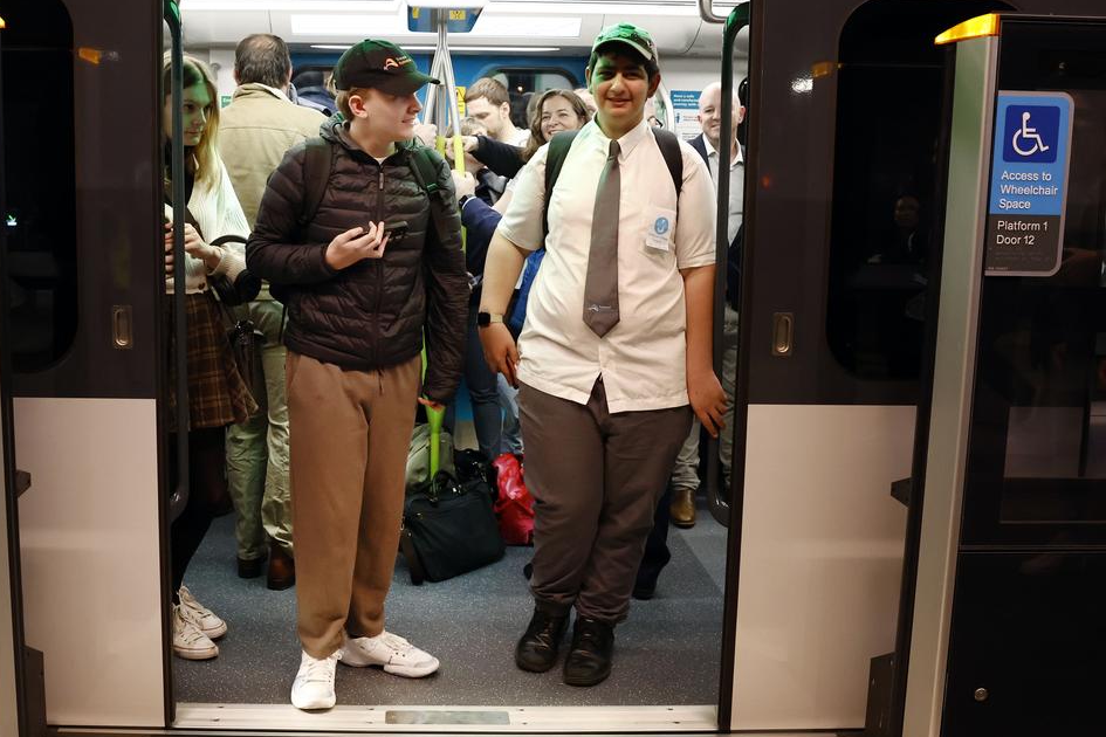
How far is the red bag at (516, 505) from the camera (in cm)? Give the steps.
Edges: (512, 453), (514, 546)
Actual size: about 39.2 cm
Size in the image = sqrt((514 - 512)^2 + (546 - 453)^2) = 93 px
Focal length: about 1000 px
Distance = focal length * actual size / size in the image = 1000 * 39.2 / 93 = 421.5 cm
